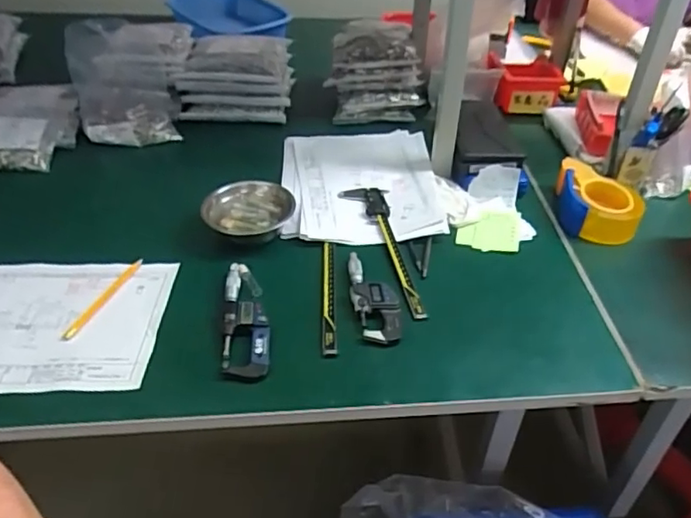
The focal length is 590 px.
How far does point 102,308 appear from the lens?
733mm

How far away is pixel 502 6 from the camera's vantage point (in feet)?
3.49

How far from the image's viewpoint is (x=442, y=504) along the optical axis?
85.8cm

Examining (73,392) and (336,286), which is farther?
(336,286)

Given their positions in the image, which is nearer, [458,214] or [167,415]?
[167,415]

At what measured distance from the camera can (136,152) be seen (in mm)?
1047

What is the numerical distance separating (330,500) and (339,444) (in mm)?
117

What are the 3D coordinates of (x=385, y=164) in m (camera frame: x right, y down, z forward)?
(0.067, -0.155, 0.959)

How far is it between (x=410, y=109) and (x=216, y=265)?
47.6cm

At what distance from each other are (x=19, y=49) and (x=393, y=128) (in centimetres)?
72.2

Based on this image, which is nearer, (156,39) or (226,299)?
(226,299)

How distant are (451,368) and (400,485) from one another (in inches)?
11.43

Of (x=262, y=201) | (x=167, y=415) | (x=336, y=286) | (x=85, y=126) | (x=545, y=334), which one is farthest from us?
(x=85, y=126)

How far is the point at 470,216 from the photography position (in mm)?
868

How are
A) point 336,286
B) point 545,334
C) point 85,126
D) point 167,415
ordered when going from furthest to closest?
point 85,126
point 336,286
point 545,334
point 167,415

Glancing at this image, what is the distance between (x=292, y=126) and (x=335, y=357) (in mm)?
503

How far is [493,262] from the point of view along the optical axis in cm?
80.9

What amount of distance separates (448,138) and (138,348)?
66.8 centimetres

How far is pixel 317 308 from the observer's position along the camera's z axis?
746 mm

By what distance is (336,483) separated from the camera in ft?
4.17

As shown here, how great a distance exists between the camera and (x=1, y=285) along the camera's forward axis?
0.75 m

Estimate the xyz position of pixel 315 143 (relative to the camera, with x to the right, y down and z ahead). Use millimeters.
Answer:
(-49, -198, 1011)

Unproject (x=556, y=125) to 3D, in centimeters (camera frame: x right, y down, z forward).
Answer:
(37.7, -23.9, 102.0)
